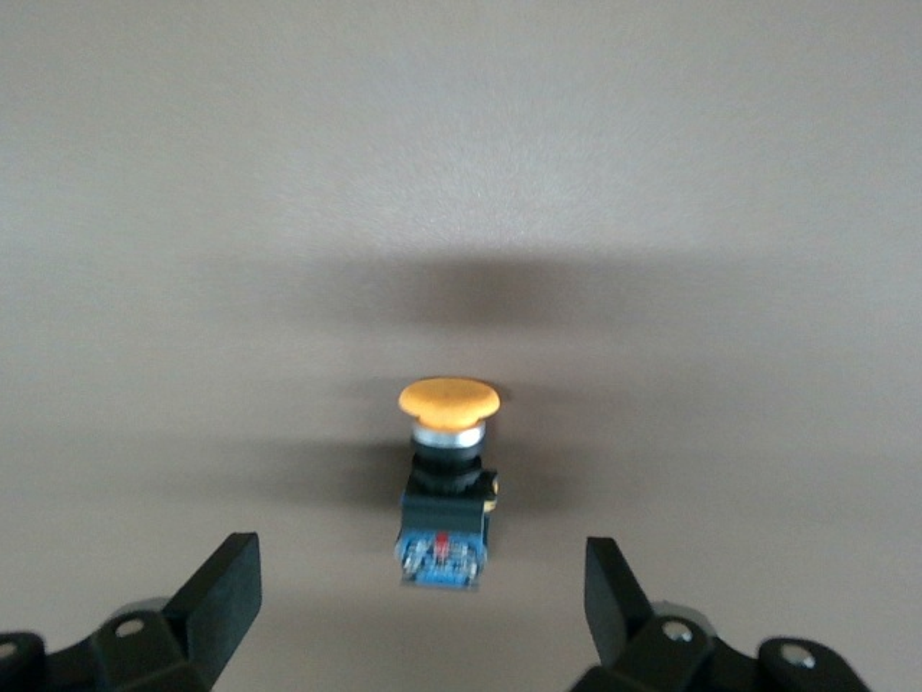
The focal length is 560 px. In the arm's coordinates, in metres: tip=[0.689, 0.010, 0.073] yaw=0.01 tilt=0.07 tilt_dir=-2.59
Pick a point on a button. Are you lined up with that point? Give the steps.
Button: pixel (447, 433)
Where the gripper would land: (443, 481)
Error right in the image ≈ 0.002 m
Error up in the image ≈ 0.020 m
Image right, in the arm's axes = (cos(yaw), sin(yaw)) = (cos(0.01), sin(0.01)) = (1.000, 0.010)
Image up, in the arm's axes = (-sin(yaw), cos(yaw)) = (-0.010, 1.000)
Move = error right * image right + error up * image up = 0.002 * (1.000, 0.010) + 0.020 * (-0.010, 1.000) = (0.002, 0.020) m
New position = tip + move = (0.689, 0.010) + (0.002, 0.020) = (0.691, 0.030) m
Length of the move = sqrt(0.002^2 + 0.020^2) = 0.02010 m
Lined up (within 0.02 m)? 0.02010 >= 0.02, so no
